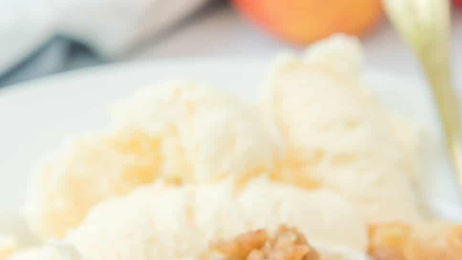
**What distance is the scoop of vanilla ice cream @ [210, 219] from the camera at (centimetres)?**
28 centimetres.

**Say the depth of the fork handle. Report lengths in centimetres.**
32 centimetres.

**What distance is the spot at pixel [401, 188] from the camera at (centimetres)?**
31 centimetres.

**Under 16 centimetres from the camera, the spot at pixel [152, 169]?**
Nope.

